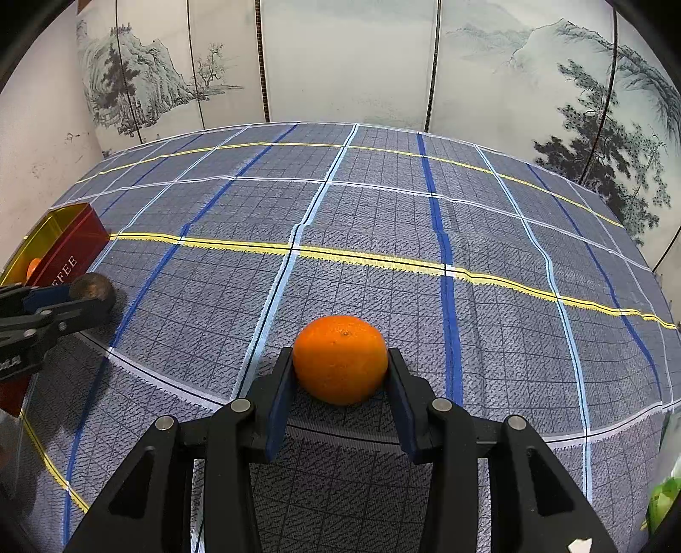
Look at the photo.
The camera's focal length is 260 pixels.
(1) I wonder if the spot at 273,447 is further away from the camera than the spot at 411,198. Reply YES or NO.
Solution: NO
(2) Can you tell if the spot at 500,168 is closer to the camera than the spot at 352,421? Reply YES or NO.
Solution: NO
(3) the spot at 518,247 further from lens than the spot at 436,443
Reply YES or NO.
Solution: YES
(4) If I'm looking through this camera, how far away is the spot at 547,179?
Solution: That's 0.306 m.
